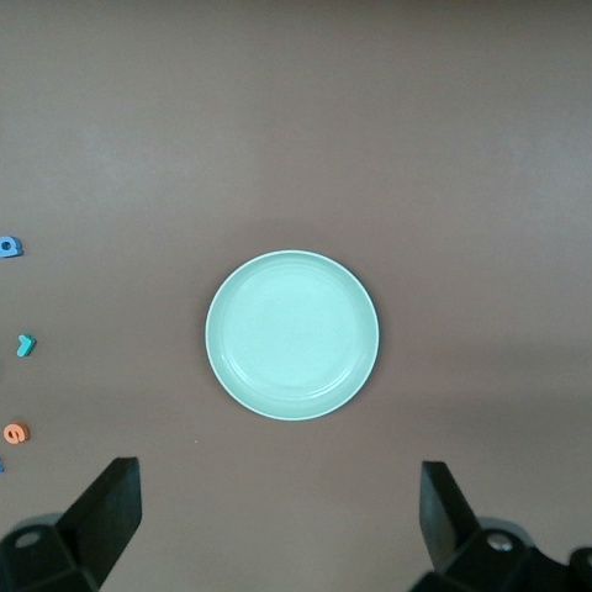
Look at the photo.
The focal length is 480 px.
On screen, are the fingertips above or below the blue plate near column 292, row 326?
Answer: Below.
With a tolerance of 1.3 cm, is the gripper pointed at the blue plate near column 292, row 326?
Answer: No.
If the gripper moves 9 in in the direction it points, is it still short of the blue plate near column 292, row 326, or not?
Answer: Yes.
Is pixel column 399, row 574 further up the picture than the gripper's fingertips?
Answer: No.
